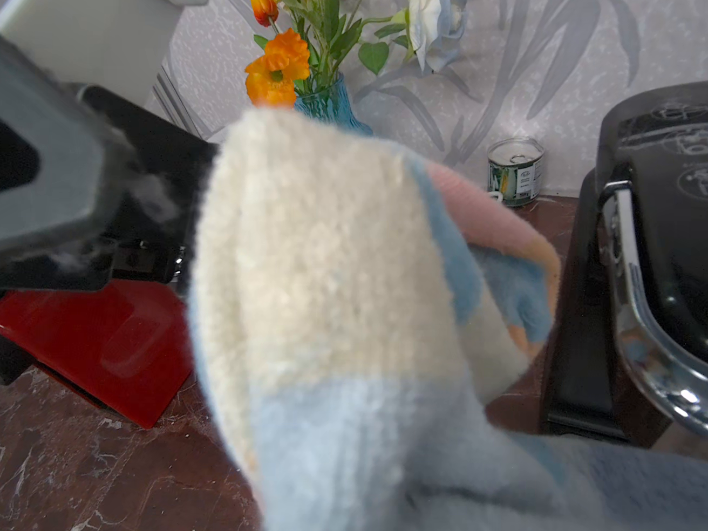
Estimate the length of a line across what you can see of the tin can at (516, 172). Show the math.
Actual size ≈ 6.9 cm
Opposite edges: (489, 172), (541, 172)
Size in pixels = 541 − 489 = 52 px
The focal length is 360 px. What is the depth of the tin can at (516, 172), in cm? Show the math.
Depth = focal length × actual size ÷ size in pixels = 360 × 6.9 ÷ 52 = 47.8 cm
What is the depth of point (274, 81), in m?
0.337
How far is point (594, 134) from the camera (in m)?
0.493
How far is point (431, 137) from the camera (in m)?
0.604
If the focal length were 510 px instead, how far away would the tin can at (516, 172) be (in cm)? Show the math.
Depth = focal length × actual size ÷ size in pixels = 510 × 6.9 ÷ 52 = 67.7 cm
